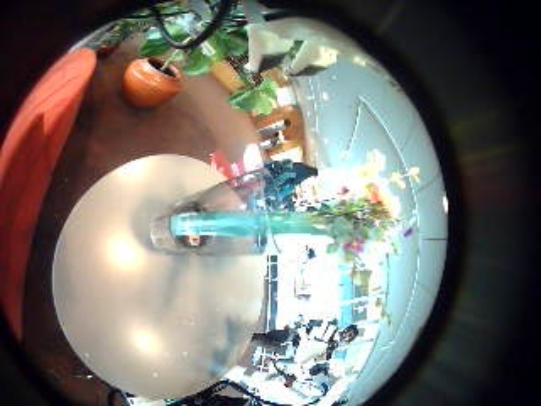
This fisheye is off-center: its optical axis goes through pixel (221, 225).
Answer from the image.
Now find how far pixel 159,219 is from pixel 180,301. [centimeters] Roughly is fine. Write numbers in words.
twenty-one centimetres
For this photo, is pixel 193,339 or pixel 203,247 closer to the camera?
pixel 203,247
Work out how far pixel 124,261 is from the camera's viewpoint. [centimeters] Roughly is fine. Write numbers in words.
twenty centimetres
distance from camera to pixel 180,301? [centimeters] Roughly is fine. Write numbers in words.
twenty-eight centimetres
what is distance of pixel 159,219 to the camera
[centimeters] Roughly is fine. Write numbers in words.
twenty-three centimetres
Tell me how far into the scene pixel 295,158 sits, measured from the camera. [centimeters] Roughly is fine. Write numbers in words.
four hundred seventy-nine centimetres
Estimate the camera's range to pixel 245,110. [centimeters] Roughly is fine. Write numbers in words.
four hundred eighty centimetres
